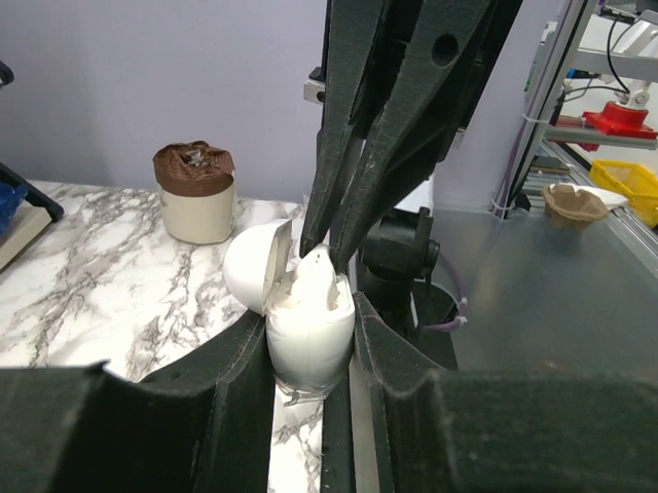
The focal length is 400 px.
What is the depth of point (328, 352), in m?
0.12
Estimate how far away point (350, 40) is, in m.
0.14
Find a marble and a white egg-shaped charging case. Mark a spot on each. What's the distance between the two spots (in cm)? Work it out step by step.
Marble: pixel (106, 288), depth ≈ 52.2 cm
White egg-shaped charging case: pixel (309, 334), depth ≈ 11.5 cm
Offset in the image plane ≈ 28.9 cm
Depth offset = 52.2 - 11.5 = 40.7 cm
Straight-line distance = √(offset in the image plane² + depth offset²) = √(28.9² + 40.7²) = 49.9 cm
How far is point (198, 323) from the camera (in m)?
0.49
